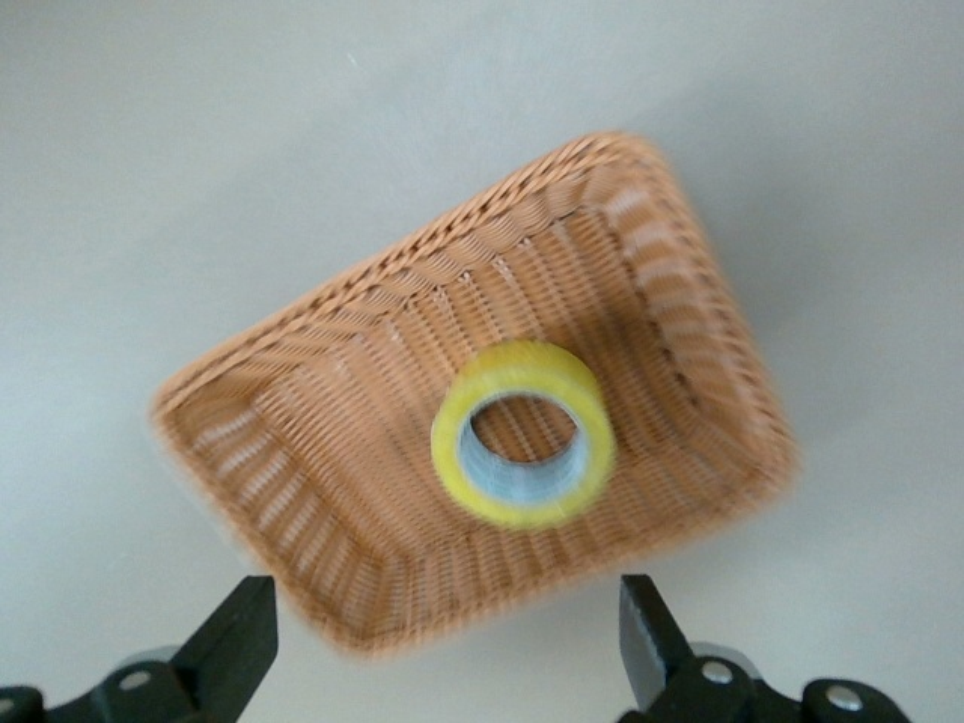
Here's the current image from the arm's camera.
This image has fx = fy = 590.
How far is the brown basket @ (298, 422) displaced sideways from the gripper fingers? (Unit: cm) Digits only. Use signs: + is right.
-12.4
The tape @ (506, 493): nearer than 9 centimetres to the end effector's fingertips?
No
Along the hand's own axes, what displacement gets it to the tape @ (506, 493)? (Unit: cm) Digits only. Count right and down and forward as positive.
2.3, 3.8, 21.3
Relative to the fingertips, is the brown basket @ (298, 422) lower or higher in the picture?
Higher
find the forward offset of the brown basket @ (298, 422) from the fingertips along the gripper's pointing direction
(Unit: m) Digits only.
0.254
